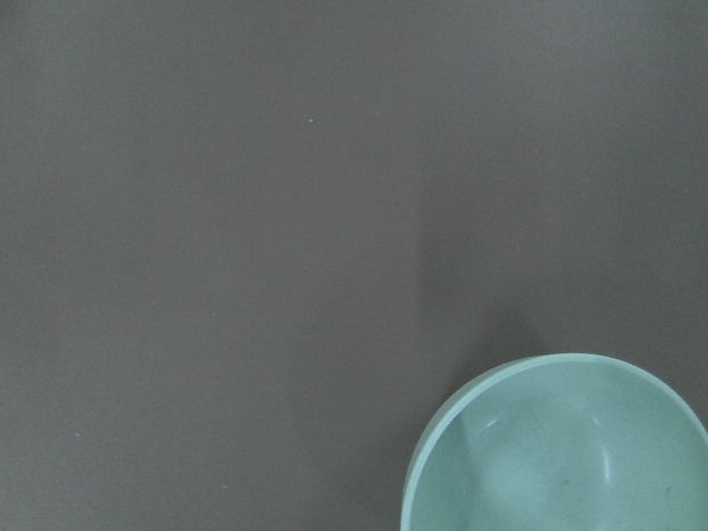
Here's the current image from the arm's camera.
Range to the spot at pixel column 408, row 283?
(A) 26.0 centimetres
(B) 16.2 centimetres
A
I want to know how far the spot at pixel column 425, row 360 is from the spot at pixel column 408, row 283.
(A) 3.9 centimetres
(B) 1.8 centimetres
A
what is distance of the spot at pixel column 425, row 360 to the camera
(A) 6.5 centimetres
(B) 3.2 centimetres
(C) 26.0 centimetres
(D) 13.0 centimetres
C
